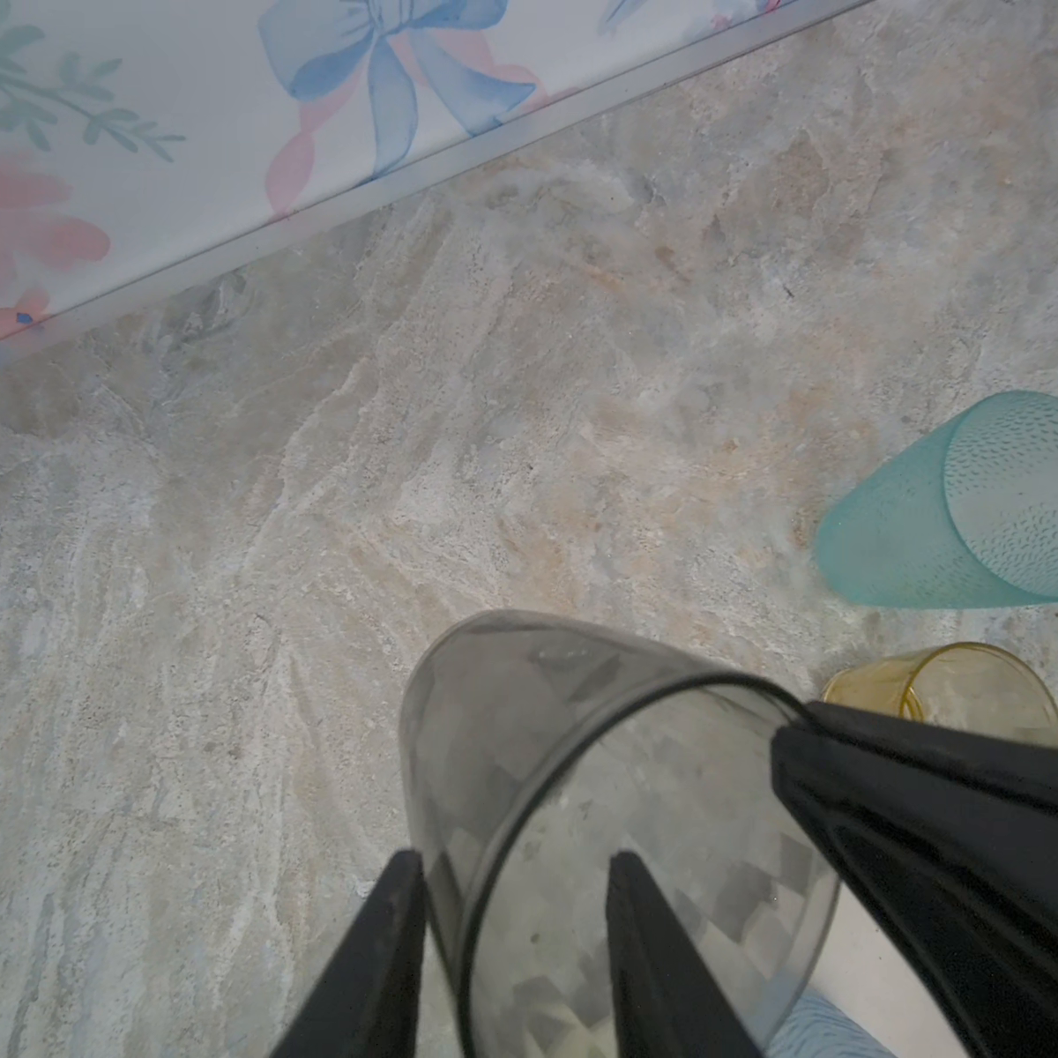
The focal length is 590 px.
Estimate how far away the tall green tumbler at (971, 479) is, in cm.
22.6
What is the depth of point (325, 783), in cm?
30.7
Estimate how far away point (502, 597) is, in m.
0.330
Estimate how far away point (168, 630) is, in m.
0.318
